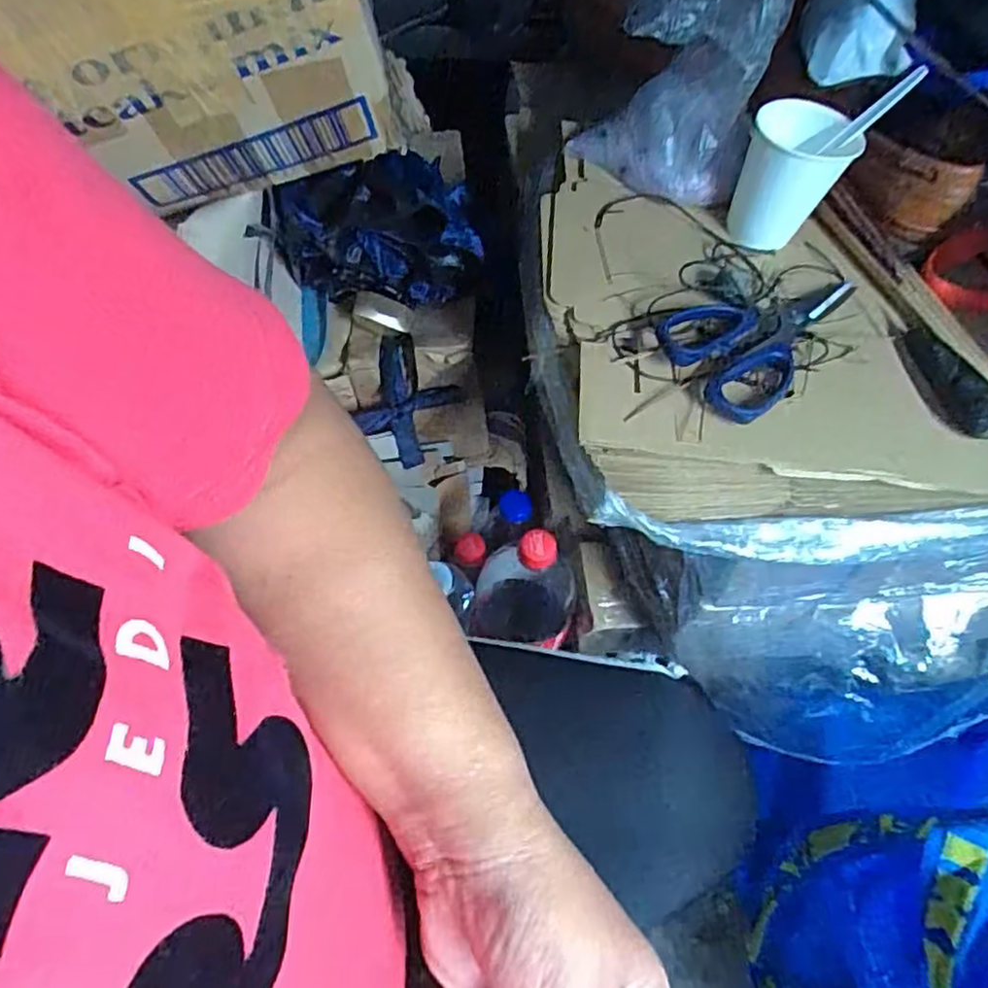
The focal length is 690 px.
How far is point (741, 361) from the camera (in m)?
0.466
